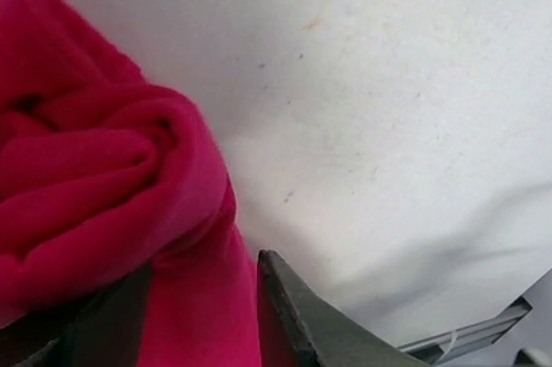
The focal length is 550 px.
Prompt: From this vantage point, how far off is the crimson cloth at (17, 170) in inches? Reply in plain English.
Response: Its depth is about 4.6 in.

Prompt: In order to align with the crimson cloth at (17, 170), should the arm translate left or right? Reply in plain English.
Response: Hmm, left.

